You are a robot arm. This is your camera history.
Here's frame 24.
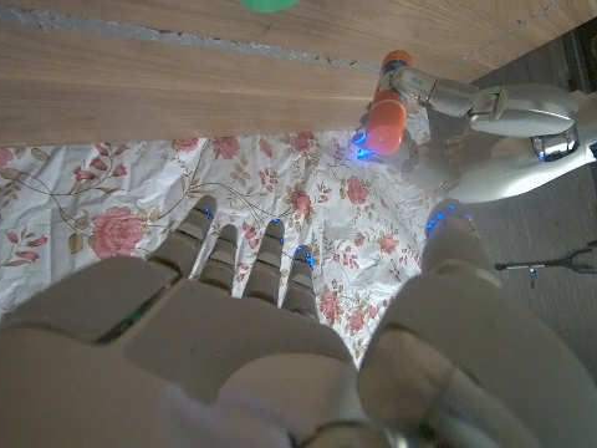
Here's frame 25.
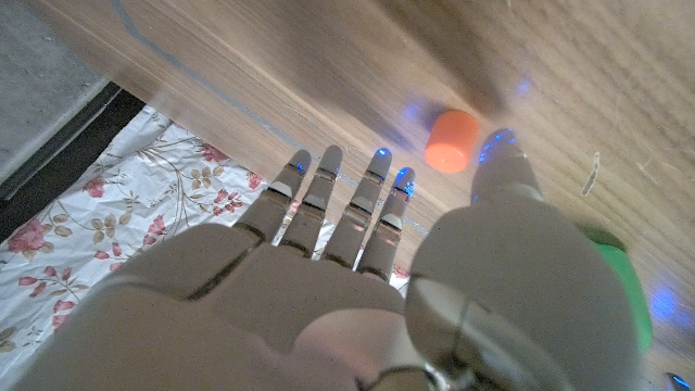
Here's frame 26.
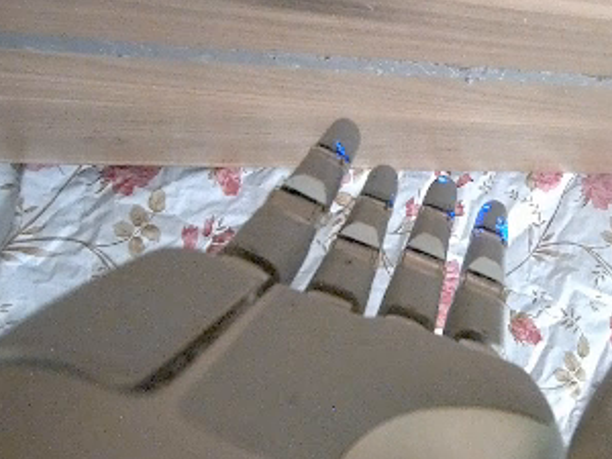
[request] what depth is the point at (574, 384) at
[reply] Approx. 0.497 m
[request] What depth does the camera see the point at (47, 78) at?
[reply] Approx. 0.343 m
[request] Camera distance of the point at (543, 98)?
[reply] Approx. 0.322 m
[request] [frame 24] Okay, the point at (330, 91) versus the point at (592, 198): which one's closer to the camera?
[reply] The point at (330, 91)
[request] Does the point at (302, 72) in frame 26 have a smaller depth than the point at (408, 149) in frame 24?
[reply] No
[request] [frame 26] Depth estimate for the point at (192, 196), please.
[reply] Approx. 0.556 m
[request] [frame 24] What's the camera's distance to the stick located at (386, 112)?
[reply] Approx. 0.219 m
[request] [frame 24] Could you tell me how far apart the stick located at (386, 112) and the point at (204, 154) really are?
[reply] Approx. 0.444 m
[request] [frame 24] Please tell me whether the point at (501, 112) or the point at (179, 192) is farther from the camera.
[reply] The point at (179, 192)
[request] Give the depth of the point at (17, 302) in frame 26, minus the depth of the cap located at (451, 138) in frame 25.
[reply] 0.415 m
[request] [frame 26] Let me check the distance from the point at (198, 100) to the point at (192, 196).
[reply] Approx. 0.205 m
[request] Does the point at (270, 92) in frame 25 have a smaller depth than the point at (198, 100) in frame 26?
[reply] Yes
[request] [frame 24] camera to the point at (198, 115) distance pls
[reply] Approx. 0.473 m
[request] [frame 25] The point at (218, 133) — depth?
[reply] Approx. 0.407 m
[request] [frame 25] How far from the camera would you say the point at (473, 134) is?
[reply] Approx. 0.144 m
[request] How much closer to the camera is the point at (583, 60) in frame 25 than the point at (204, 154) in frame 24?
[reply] 0.474 m
